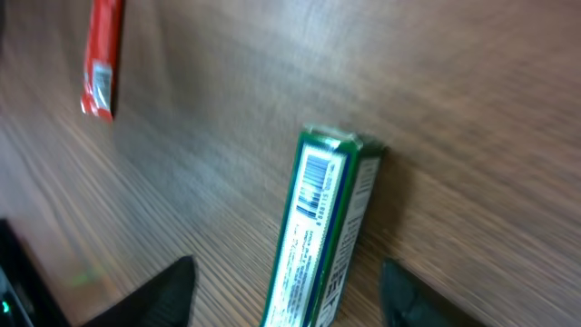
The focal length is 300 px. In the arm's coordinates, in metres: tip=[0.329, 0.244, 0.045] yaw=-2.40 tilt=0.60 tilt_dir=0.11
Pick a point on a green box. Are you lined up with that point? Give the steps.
Green box: pixel (338, 158)
Spot straight below the gripper: (314, 249)
Offset right in the picture: about 0.009 m
Offset up in the picture: about 0.035 m
Picture right, in the arm's axes = (cos(yaw), sin(yaw)) = (cos(-2.40), sin(-2.40)) = (-0.737, -0.675)
Picture up, in the arm's axes = (-sin(yaw), cos(yaw)) = (0.675, -0.737)
Move = offset right * picture right + offset up * picture up = 0.009 * (-0.737, -0.675) + 0.035 * (0.675, -0.737) = (0.017, -0.032) m
Target = tip + move = (0.329, 0.244) + (0.017, -0.032) = (0.346, 0.212) m
Distance to move = sqrt(0.017^2 + (-0.032)^2) = 0.036 m
Lined up (within 0.02 m)? 0.036 >= 0.02, so no
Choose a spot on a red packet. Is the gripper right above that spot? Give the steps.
Red packet: pixel (100, 57)
Spot straight below the gripper: (314, 249)
Offset right in the picture: about -0.191 m
Offset up in the picture: about 0.102 m
Picture right, in the arm's axes = (cos(yaw), sin(yaw)) = (cos(-2.40), sin(-2.40)) = (-0.737, -0.675)
Picture up, in the arm's axes = (-sin(yaw), cos(yaw)) = (0.675, -0.737)
Move = offset right * picture right + offset up * picture up = -0.191 * (-0.737, -0.675) + 0.102 * (0.675, -0.737) = (0.210, 0.054) m
Target = tip + move = (0.329, 0.244) + (0.210, 0.054) = (0.539, 0.298) m
Distance to move = sqrt(0.210^2 + 0.054^2) = 0.217 m
Lined up (within 0.02 m)? 0.217 >= 0.02, so no
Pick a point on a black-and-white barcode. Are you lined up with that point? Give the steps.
Black-and-white barcode: pixel (318, 163)
Spot straight below the gripper: (314, 249)
Offset right in the picture: about 0.001 m
Offset up in the picture: about 0.033 m
Picture right, in the arm's axes = (cos(yaw), sin(yaw)) = (cos(-2.40), sin(-2.40)) = (-0.737, -0.675)
Picture up, in the arm's axes = (-sin(yaw), cos(yaw)) = (0.675, -0.737)
Move = offset right * picture right + offset up * picture up = 0.001 * (-0.737, -0.675) + 0.033 * (0.675, -0.737) = (0.022, -0.025) m
Target = tip + move = (0.329, 0.244) + (0.022, -0.025) = (0.351, 0.219) m
Distance to move = sqrt(0.022^2 + (-0.025)^2) = 0.033 m
Lined up (within 0.02 m)? 0.033 >= 0.02, so no
